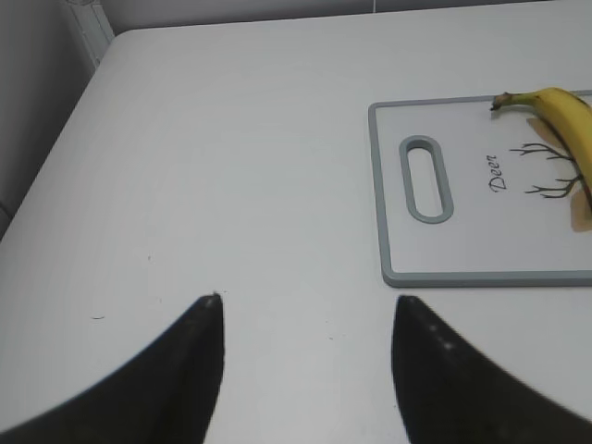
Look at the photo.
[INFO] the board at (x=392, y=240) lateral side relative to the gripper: Right.
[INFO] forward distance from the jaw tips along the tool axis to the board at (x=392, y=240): 10.4 in.
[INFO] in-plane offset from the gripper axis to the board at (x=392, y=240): Right by 3.1 in, down by 3.7 in.
